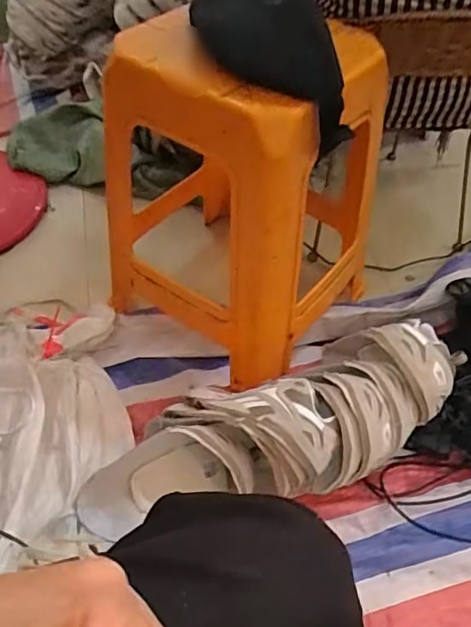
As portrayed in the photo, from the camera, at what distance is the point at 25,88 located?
1412 millimetres

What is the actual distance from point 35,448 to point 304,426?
40.1 cm

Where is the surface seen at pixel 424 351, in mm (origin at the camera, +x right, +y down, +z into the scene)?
(278, 56, 773)

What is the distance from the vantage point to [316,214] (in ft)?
3.564

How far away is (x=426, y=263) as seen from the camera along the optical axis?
1.117 meters

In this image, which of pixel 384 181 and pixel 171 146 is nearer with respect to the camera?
pixel 171 146

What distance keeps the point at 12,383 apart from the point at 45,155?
0.550 m

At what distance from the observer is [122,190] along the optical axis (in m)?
0.818

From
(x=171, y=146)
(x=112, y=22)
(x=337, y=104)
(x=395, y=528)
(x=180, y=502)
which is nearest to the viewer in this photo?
(x=180, y=502)

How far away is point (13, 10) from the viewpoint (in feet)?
3.921

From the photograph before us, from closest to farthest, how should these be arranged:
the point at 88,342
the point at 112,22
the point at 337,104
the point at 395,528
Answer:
the point at 337,104 → the point at 395,528 → the point at 88,342 → the point at 112,22

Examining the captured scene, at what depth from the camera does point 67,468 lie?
805 millimetres

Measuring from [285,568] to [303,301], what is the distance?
0.583 m

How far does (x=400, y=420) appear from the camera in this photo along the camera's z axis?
2.409 ft

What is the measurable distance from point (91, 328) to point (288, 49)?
577 millimetres

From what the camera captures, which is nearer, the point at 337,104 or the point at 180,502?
the point at 180,502

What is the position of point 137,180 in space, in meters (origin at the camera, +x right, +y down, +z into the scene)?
(-0.213, -0.291, 1.221)

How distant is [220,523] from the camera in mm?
331

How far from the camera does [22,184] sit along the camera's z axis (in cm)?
121.8

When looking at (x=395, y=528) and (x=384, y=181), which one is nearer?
(x=395, y=528)

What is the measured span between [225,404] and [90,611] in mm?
546

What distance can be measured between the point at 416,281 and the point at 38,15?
0.992 meters

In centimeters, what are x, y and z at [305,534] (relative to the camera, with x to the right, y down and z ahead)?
(4.2, 13.4, 31.6)
